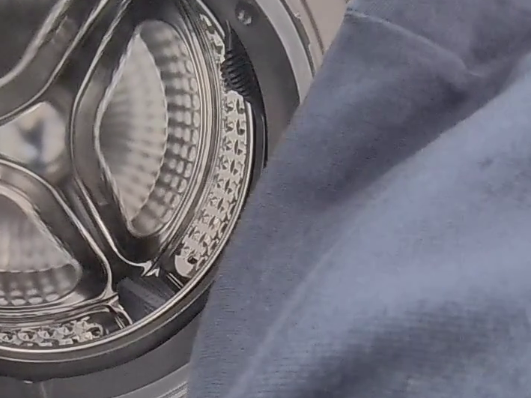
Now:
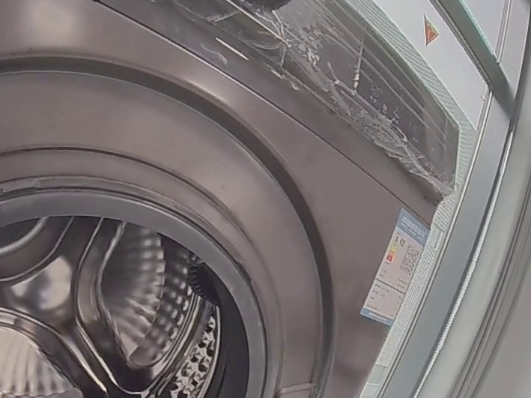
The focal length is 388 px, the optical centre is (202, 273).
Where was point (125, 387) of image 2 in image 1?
[127, 258]
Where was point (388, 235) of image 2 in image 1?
hidden
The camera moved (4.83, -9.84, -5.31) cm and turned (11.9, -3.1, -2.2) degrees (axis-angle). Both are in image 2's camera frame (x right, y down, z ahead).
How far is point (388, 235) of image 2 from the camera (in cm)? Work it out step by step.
Same point in image 1: hidden, so can't triangulate
Estimated depth ≈ 34.8 cm
